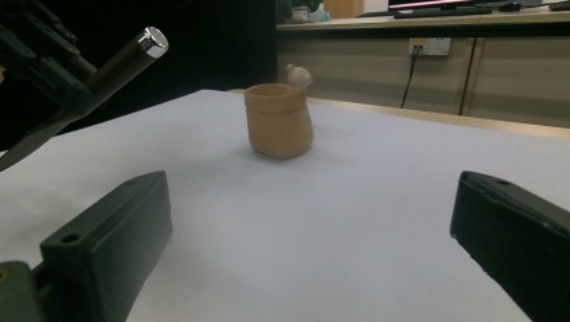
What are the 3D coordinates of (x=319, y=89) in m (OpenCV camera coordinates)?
(0.210, -0.434, 1.774)

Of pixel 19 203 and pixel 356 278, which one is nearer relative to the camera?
pixel 356 278

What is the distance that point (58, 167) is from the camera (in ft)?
1.31

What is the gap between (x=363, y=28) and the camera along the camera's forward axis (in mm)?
1467

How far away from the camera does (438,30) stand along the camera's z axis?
50.32 inches

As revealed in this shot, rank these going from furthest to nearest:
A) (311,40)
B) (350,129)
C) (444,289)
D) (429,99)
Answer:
(311,40) → (429,99) → (350,129) → (444,289)

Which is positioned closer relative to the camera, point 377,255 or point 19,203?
point 377,255

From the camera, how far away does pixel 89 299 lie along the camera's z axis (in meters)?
0.06

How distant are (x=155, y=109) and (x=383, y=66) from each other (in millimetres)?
1237

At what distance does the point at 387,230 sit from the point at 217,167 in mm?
211

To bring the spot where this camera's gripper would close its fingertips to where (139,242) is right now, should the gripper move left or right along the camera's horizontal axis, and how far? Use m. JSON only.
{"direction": "left", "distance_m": 0.044}

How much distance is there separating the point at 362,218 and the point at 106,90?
225 millimetres

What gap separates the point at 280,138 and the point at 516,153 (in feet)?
0.88

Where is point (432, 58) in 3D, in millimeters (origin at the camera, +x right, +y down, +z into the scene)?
(689, -479, 1357)

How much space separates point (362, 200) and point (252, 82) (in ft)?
4.48

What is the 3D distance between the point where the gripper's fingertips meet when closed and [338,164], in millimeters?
233

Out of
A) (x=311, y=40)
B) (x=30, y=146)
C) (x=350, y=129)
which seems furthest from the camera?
(x=311, y=40)

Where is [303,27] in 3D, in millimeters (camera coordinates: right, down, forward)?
(104, -747, 1631)

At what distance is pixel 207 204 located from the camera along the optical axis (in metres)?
0.29

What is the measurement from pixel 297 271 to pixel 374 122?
303 millimetres

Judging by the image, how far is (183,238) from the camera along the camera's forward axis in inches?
9.74

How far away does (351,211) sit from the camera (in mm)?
261

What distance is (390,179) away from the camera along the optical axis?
0.988 ft

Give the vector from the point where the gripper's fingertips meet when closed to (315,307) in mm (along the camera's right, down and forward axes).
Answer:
(10, 85, 68)

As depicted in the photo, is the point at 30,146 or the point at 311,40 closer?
the point at 30,146

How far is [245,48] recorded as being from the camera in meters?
1.44

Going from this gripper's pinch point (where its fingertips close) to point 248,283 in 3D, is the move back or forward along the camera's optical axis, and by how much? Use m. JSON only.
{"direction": "forward", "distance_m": 0.089}
